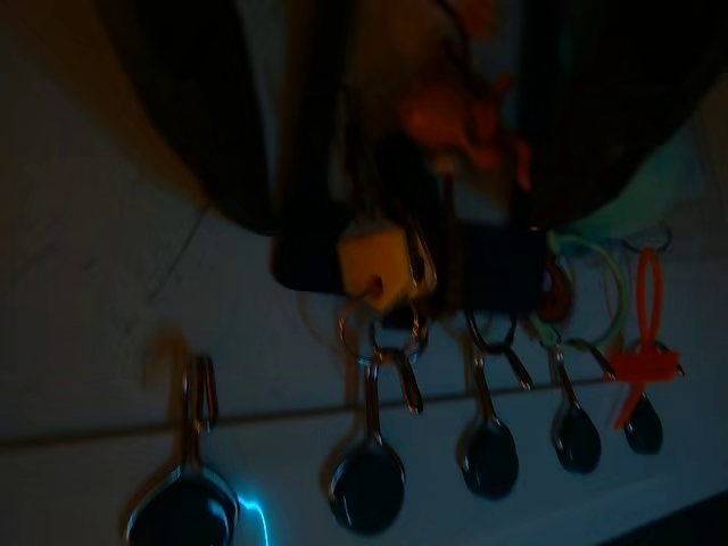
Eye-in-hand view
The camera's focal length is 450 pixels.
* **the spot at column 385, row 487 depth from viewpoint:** 5 inches
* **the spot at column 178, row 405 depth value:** 4 inches
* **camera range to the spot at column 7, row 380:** 3 inches
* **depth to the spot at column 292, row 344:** 4 inches
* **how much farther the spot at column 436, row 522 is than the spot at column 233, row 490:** 1 inch
